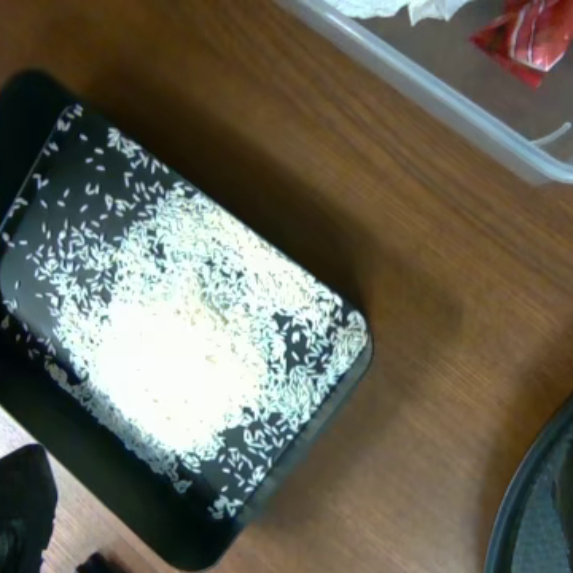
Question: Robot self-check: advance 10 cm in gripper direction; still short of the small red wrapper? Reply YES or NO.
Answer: YES.

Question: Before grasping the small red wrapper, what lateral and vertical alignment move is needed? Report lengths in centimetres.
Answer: 10.1 cm to the right and 7.2 cm up, then it's aligned.

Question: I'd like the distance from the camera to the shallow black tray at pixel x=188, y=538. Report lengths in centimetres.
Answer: 31.1 cm from the camera.

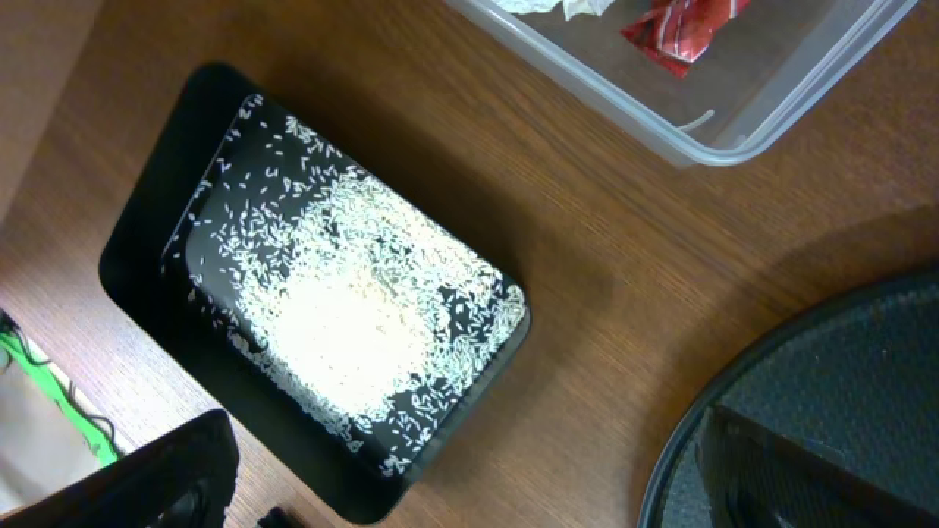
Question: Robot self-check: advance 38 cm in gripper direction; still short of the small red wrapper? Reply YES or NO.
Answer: NO.

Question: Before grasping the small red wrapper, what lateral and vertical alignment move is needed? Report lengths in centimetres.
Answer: 10.1 cm to the right and 7.3 cm up, then it's aligned.

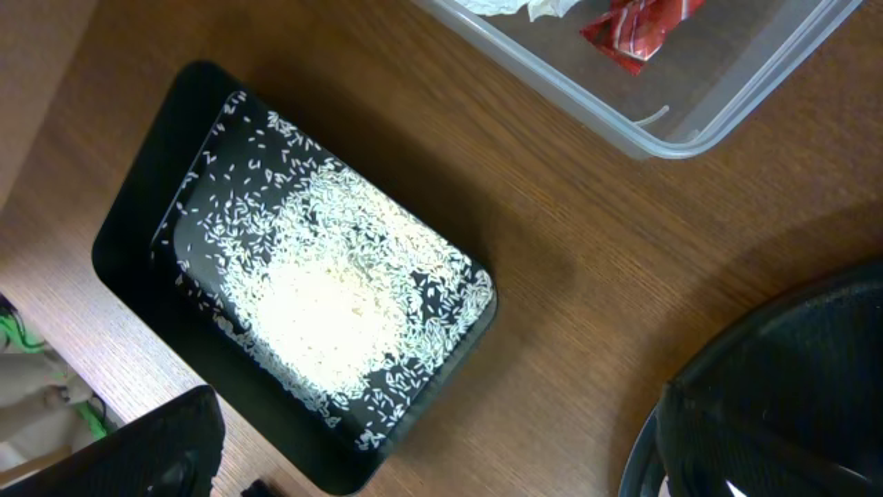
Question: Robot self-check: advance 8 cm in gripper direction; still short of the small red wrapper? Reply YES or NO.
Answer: YES.

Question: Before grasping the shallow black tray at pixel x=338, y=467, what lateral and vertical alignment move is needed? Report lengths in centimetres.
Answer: 7.3 cm to the left and 20.1 cm down, then it's aligned.

